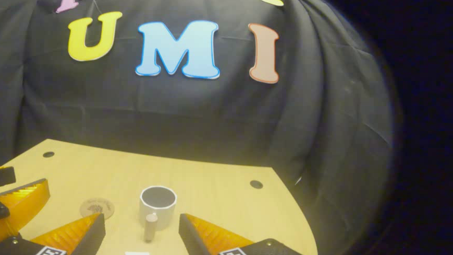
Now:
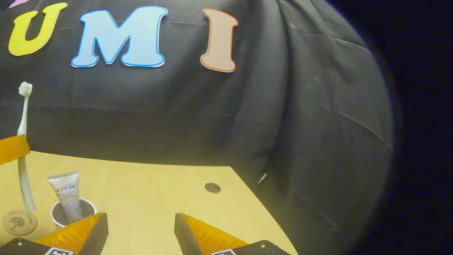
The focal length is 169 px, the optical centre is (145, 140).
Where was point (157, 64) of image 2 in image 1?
[214, 76]
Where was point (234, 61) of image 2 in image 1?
[277, 73]
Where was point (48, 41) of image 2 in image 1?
[111, 49]
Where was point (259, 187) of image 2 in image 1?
[295, 187]
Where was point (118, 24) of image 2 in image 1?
[176, 37]
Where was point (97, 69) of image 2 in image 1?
[159, 78]
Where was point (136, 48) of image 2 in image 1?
[195, 61]
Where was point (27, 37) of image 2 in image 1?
[88, 43]
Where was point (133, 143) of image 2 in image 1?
[191, 144]
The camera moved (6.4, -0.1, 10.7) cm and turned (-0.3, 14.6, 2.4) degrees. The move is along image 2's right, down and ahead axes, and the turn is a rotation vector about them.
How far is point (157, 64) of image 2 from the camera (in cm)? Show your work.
In image 1: (214, 76)
Lens distortion: too large to triangulate
Depth by eye ~ 57.2 cm
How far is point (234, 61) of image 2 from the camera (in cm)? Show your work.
In image 1: (277, 73)
Lens distortion: too large to triangulate
Depth by eye ~ 54.4 cm
